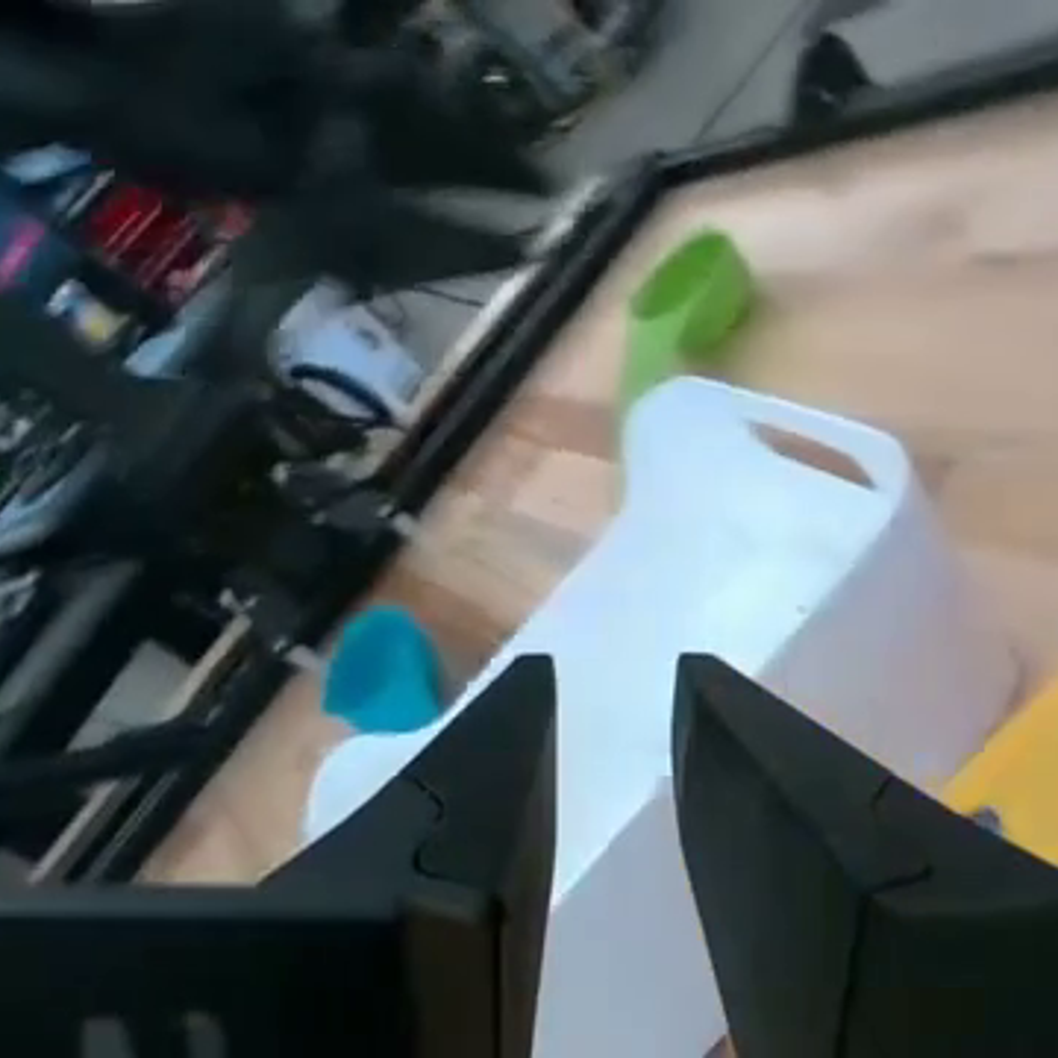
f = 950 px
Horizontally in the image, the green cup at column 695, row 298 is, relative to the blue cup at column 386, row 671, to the right.
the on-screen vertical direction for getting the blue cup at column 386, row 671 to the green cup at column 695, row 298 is up
